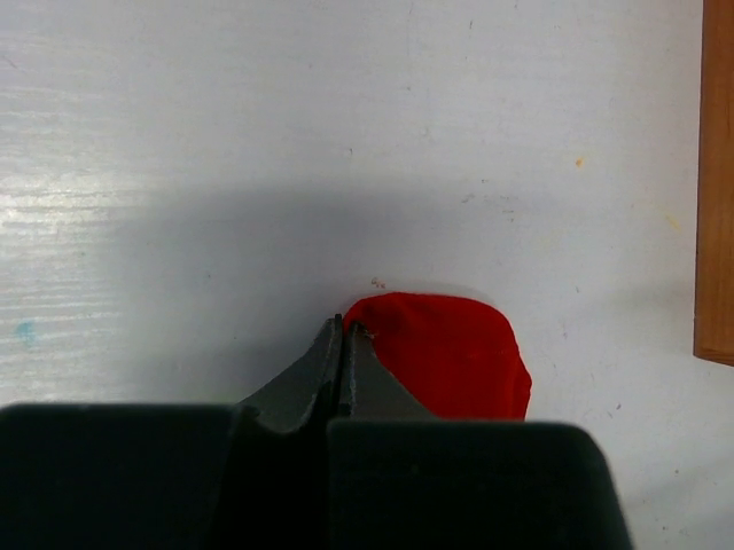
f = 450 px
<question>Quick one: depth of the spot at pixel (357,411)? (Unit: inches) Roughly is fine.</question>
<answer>3 in</answer>
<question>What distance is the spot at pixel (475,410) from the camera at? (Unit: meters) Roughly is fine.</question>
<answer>0.17 m</answer>
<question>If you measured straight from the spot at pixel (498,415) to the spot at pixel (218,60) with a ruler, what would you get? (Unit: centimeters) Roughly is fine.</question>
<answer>16 cm</answer>
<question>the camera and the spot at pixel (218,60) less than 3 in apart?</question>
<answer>nope</answer>
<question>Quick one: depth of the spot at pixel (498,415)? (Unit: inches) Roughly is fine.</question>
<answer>7 in</answer>
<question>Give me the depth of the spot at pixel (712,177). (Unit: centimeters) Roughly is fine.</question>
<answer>22 cm</answer>
